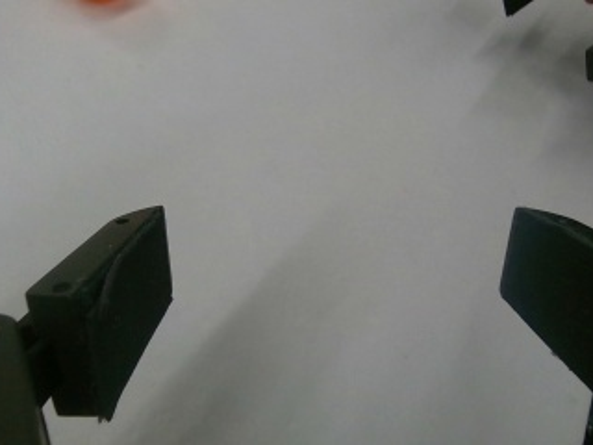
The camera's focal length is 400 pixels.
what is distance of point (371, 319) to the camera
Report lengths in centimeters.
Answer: 16.0 cm.
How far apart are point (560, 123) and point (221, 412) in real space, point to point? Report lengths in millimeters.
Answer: 255 mm.
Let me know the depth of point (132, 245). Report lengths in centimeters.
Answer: 7.9 cm.
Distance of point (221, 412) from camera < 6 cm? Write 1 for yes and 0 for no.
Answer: 0
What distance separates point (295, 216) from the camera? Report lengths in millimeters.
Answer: 177 mm.
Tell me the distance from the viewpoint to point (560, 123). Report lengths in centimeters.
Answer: 24.9 cm.
